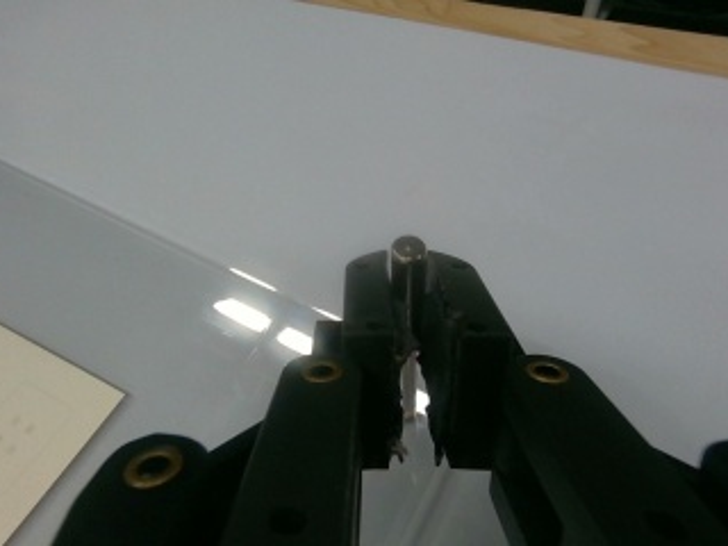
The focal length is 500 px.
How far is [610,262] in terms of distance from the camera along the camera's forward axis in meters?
0.165

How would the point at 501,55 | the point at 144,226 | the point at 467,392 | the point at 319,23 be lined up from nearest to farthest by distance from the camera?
1. the point at 467,392
2. the point at 144,226
3. the point at 501,55
4. the point at 319,23

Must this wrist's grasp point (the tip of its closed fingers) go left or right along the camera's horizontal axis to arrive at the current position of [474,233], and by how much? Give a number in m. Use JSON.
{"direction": "right", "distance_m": 0.032}

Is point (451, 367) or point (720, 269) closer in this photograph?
point (451, 367)

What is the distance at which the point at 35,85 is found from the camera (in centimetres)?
27.8

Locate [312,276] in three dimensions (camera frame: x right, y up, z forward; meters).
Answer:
(-0.018, -0.001, 0.173)

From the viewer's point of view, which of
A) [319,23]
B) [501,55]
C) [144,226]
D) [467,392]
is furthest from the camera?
[319,23]

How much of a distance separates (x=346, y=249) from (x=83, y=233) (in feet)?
0.355

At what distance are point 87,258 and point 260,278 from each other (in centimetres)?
7.1

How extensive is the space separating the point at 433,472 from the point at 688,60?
0.266m

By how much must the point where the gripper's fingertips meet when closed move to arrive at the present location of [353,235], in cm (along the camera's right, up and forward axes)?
(-1.1, 2.0, 7.1)

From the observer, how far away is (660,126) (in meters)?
0.206

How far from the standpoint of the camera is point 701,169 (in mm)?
188

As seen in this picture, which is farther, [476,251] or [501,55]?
[501,55]

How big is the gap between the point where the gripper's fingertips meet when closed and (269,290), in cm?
7.0

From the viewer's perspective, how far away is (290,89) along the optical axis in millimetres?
249

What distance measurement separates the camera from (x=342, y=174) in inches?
8.07

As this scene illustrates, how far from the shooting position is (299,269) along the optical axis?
0.574 feet

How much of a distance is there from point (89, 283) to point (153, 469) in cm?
14.2

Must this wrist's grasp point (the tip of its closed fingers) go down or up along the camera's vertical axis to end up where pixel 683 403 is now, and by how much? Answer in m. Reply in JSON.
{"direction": "down", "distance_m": 0.029}

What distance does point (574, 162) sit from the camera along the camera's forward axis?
0.197 metres

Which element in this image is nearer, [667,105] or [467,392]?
[467,392]

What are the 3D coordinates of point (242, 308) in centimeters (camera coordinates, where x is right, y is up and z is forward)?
(-4.1, -1.2, 16.7)

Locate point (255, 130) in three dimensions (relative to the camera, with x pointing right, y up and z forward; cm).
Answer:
(-5.0, 6.6, 22.9)

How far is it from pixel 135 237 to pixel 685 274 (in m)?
0.197

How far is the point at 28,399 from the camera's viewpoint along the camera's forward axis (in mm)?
151

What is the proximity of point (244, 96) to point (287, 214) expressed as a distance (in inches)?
3.63
